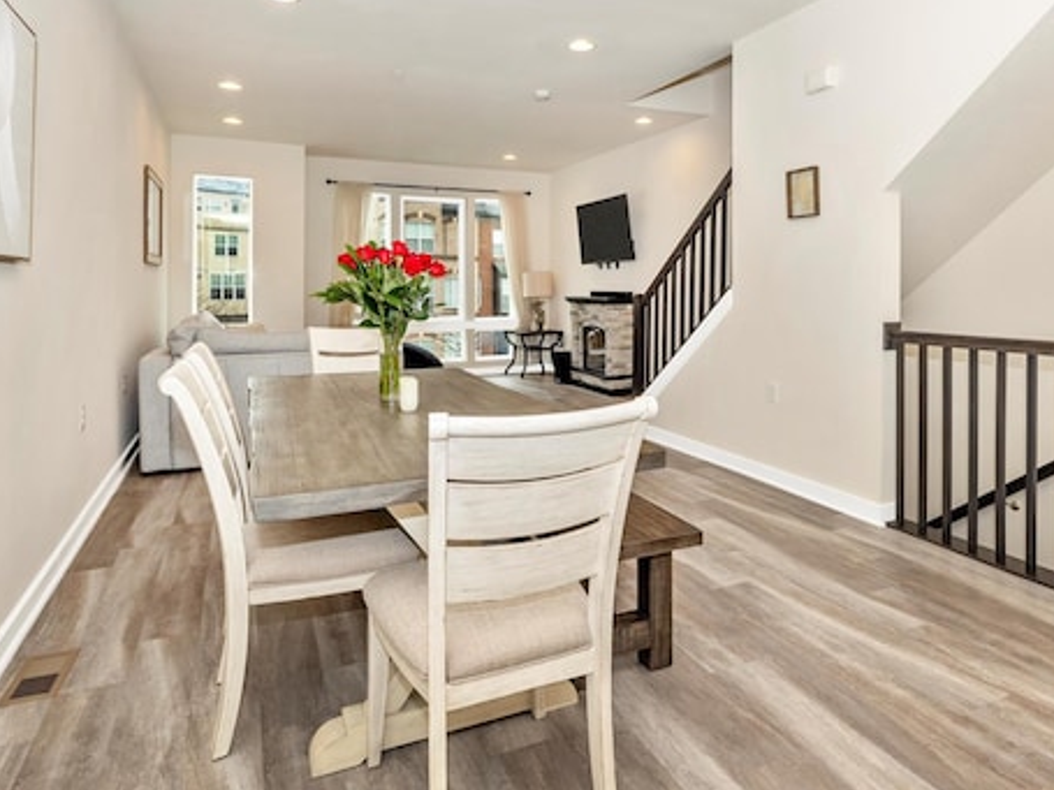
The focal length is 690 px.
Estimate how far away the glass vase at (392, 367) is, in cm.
239.1
